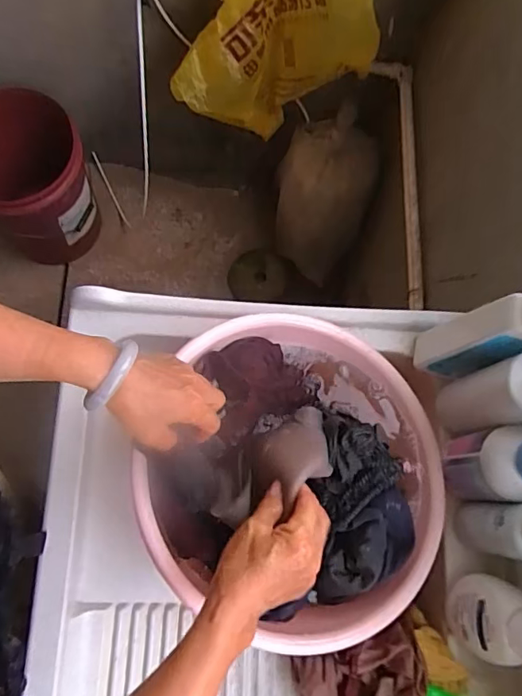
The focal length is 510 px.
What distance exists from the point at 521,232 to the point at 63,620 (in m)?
0.809

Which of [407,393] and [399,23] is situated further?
[399,23]

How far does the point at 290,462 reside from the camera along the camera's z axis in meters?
0.481

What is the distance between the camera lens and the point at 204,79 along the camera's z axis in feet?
3.406

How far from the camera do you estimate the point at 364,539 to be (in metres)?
0.555

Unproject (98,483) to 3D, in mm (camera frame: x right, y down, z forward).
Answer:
(-212, 176, 630)

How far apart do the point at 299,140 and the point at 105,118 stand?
551 mm

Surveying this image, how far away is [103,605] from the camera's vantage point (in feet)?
1.935

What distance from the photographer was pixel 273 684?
622mm

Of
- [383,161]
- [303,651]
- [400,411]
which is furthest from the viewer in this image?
[383,161]

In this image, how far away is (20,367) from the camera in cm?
39.4

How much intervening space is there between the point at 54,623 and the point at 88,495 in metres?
0.149

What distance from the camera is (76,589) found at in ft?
1.923

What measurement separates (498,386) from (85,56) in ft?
3.837

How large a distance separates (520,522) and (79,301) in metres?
0.557

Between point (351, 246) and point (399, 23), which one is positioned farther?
point (351, 246)

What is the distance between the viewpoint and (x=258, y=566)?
39.1 centimetres

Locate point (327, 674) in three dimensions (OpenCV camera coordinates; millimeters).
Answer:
(75, 379, 578)

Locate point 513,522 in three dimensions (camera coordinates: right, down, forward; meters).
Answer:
(0.258, 0.182, 0.540)

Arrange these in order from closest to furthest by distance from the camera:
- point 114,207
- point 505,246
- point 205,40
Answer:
point 505,246 → point 205,40 → point 114,207

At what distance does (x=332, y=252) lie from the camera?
4.844ft

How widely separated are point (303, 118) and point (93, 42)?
53.8 centimetres

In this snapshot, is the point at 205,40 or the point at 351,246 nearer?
the point at 205,40
